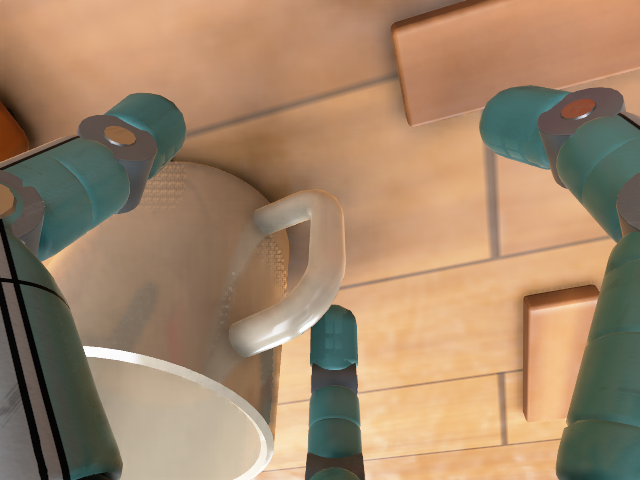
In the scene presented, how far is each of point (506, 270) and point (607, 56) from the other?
0.105 metres

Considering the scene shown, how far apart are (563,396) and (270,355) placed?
8.62 inches

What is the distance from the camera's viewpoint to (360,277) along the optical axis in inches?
8.60

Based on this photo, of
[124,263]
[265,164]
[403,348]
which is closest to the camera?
[124,263]

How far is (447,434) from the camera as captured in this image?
321mm

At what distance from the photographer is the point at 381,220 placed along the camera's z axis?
7.69 inches

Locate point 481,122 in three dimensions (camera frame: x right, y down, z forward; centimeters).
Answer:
(4.3, -3.1, 11.4)

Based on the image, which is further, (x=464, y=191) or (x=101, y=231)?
(x=464, y=191)

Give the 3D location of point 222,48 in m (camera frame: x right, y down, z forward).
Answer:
(-0.034, -0.066, 0.149)

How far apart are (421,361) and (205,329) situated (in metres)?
0.180

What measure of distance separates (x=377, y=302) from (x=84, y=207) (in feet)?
0.563

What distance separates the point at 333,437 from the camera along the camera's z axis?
136mm

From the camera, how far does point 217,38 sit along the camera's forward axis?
14.7 centimetres

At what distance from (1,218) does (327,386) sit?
113mm

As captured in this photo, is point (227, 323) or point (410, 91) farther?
point (410, 91)

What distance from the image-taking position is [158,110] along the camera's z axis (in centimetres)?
10.7

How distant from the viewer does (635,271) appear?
0.061 meters

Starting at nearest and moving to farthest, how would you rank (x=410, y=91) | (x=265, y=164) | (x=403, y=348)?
1. (x=410, y=91)
2. (x=265, y=164)
3. (x=403, y=348)

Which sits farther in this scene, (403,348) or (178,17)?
(403,348)

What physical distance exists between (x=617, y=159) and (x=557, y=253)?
0.145 meters

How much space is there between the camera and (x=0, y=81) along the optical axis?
158mm

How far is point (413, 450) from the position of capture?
0.339m

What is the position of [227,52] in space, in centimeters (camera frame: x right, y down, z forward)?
(-3.2, -6.5, 15.0)
